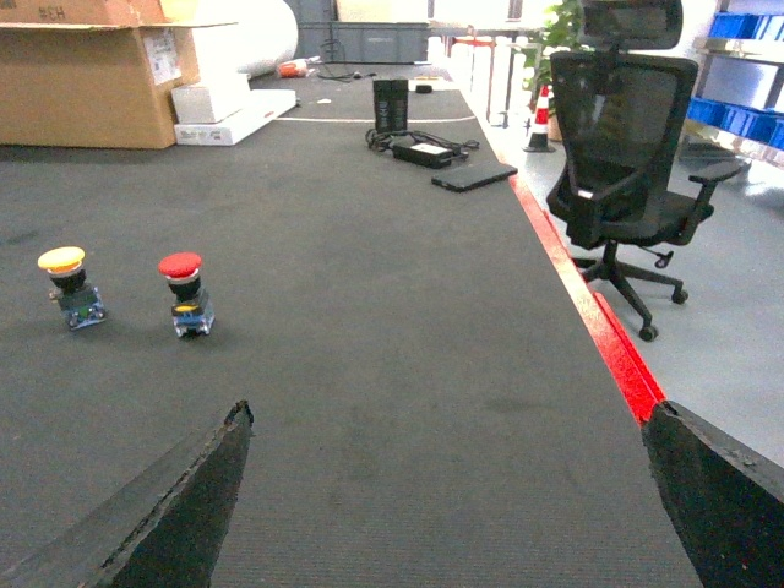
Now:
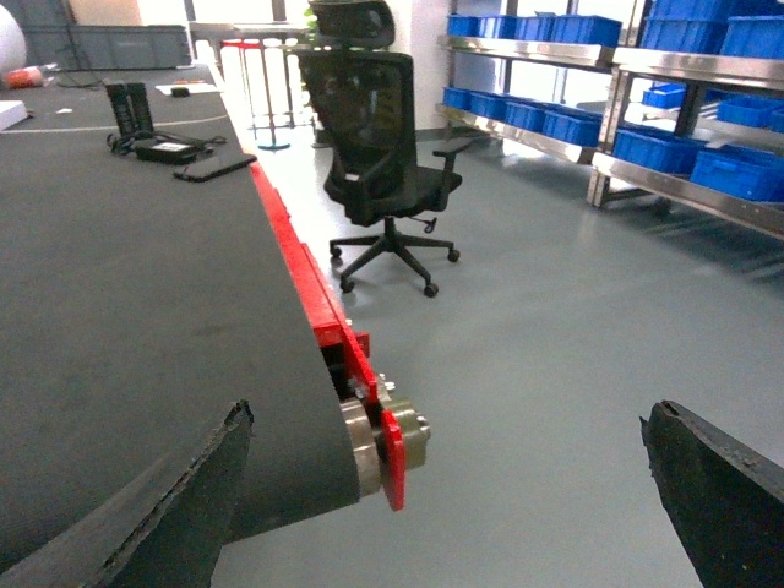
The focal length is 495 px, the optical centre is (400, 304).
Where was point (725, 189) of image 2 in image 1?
out of view
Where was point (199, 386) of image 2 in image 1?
[508, 492]
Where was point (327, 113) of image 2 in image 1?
[571, 120]
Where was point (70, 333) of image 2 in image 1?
[351, 368]
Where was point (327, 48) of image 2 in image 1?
[591, 50]
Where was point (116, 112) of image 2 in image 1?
[377, 107]
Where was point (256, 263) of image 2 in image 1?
[543, 313]
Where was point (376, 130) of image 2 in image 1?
[627, 145]
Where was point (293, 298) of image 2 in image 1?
[603, 376]
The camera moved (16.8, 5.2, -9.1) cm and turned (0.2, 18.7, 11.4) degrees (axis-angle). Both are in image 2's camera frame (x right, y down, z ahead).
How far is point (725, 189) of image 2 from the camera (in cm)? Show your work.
In image 1: out of view, so can't triangulate
Depth by eye ≈ 222.0 cm
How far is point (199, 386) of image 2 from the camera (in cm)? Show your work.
In image 1: (508, 492)
Lens distortion: small
With the camera's turn undone = (508, 492) rotated by (-0.2, -18.7, -11.4) degrees = (380, 480)
Disparity in x = 380 − 199 = 181 px
Pixels from centre = 380 − 400 = -20 px
Depth = (focal length × move right − pixels from centre × move ahead) ÷ disparity = (495 × 16.8 − (-20) × (-9.1)) ÷ 181 = (8316 − 182) ÷ 181 = 8134 ÷ 181 = 44.9 cm
